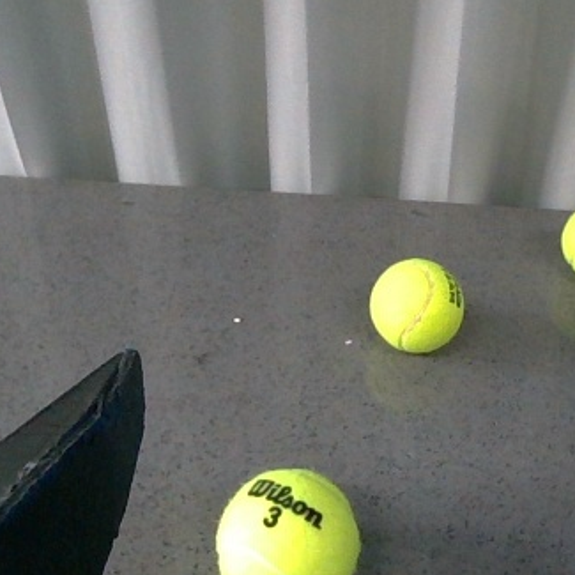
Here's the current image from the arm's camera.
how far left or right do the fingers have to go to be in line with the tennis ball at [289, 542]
4 cm left.

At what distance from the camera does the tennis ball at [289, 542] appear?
31 cm.

